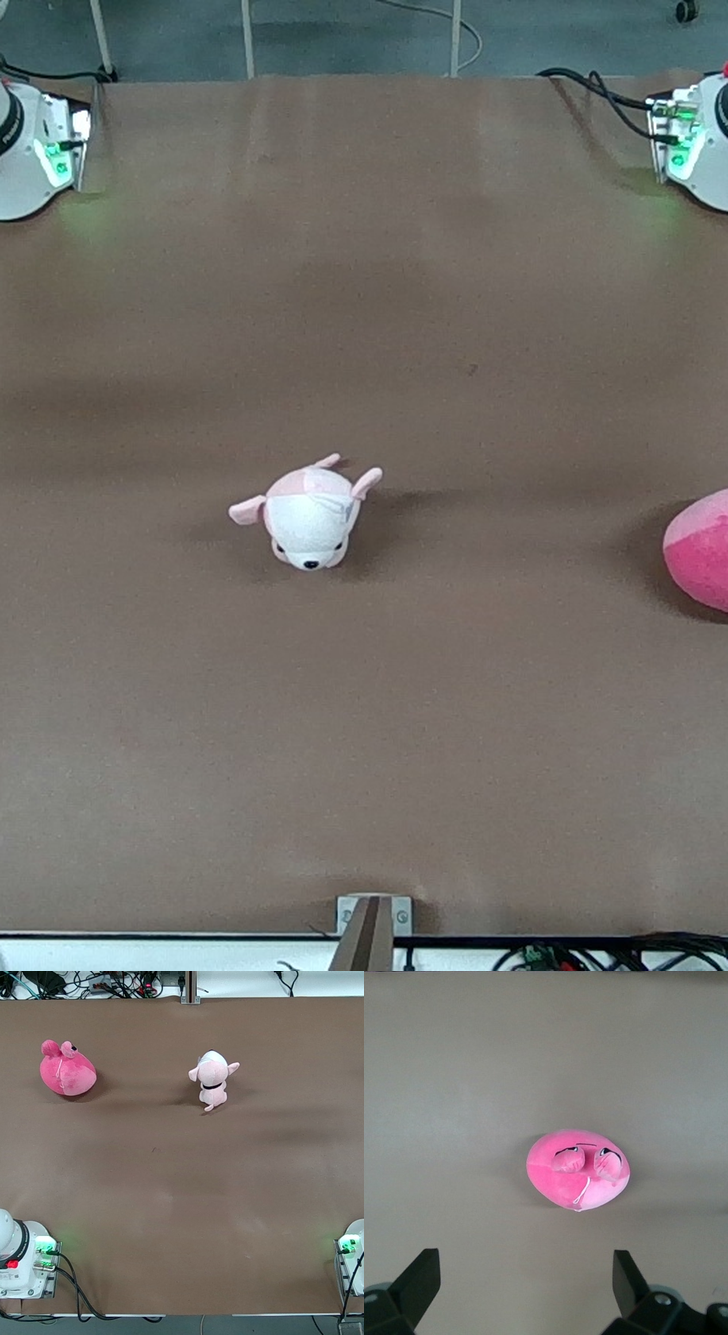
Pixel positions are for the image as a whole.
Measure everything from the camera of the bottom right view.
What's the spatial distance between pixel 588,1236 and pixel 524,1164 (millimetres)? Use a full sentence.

In the real scene, pixel 588,1236 and pixel 524,1164 are separated by 209 mm, point to point.

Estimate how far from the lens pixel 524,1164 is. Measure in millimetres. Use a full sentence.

The z-distance from the camera to pixel 524,1164 is 631 mm.

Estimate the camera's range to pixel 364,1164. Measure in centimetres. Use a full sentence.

Pixel 364,1164 sits 63.4 cm from the camera.

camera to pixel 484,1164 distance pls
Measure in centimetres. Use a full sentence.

In this image, the depth of pixel 484,1164 is roughly 63.2 cm.

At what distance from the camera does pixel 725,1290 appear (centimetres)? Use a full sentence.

The camera is separated from pixel 725,1290 by 63.6 cm.

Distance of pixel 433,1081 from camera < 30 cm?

No.

